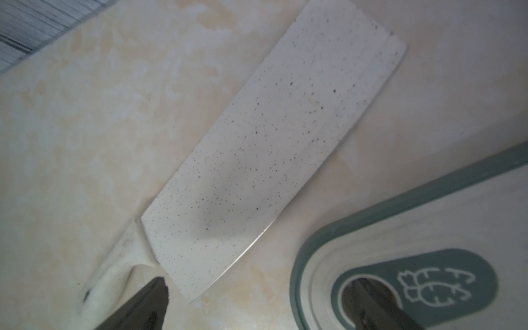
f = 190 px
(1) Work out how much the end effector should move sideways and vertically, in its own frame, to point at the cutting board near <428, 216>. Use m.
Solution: 0.081 metres right / 0.029 metres up
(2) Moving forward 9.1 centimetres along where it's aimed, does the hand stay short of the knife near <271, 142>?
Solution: No
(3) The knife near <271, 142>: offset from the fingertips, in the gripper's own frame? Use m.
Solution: 0.005 metres right / 0.050 metres up / 0.048 metres forward
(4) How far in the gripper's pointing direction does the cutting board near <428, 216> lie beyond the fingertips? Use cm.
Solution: Approximately 0.9 centimetres
